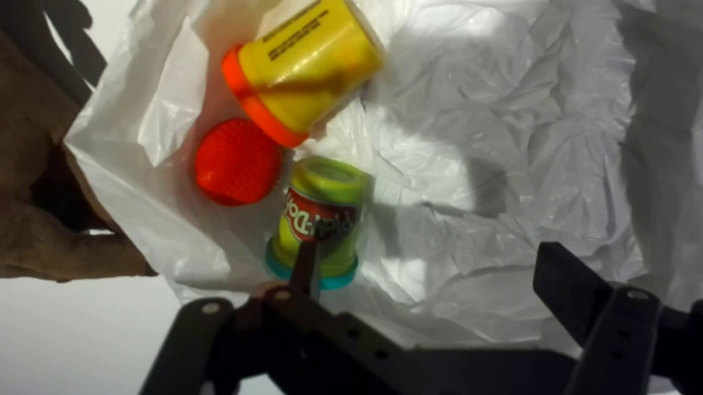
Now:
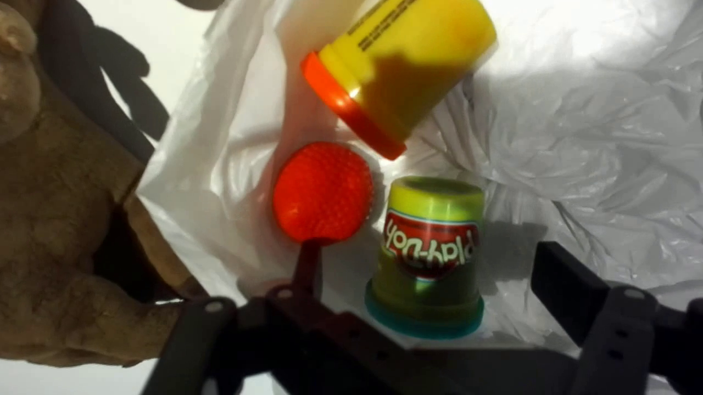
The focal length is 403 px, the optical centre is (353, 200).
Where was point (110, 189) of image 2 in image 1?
[49, 131]
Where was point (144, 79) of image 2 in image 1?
[86, 30]
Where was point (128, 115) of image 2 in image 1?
[70, 61]
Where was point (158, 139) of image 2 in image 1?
[98, 88]
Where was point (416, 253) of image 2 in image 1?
[304, 223]
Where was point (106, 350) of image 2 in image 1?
[40, 268]
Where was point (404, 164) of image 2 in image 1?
[310, 147]
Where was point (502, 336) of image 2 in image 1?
[377, 292]
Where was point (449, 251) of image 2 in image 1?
[329, 224]
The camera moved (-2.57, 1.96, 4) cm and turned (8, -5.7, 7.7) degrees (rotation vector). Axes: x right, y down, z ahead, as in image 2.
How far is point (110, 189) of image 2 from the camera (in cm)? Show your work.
Same point in image 1: (49, 131)
Lens distortion: small
Without the rotation = (49, 131) rotated by (-8, 5.7, -7.7) degrees = (107, 226)
Shift in y = 226 − 189 = 37 px
Pixels from centre = 226 − 200 = 26 px
Depth = (focal length × move down − pixels from centre × move ahead) / shift = (403 × 1.96 − 26 × 4) / 37 = (789.88 − 104) / 37 = 685.88 / 37 = 18.5 cm
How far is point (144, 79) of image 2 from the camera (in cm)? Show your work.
Same point in image 1: (86, 30)
Lens distortion: small
Without the rotation = (86, 30) rotated by (-8, 5.7, -7.7) degrees = (135, 131)
Shift in y = 131 − 79 = 52 px
Pixels from centre = 131 − 200 = -69 px
Depth = (focal length × move down − pixels from centre × move ahead) / shift = (403 × 1.96 − (-69) × 4) / 52 = (789.88 − (-276)) / 52 = 1065.88 / 52 = 20.5 cm
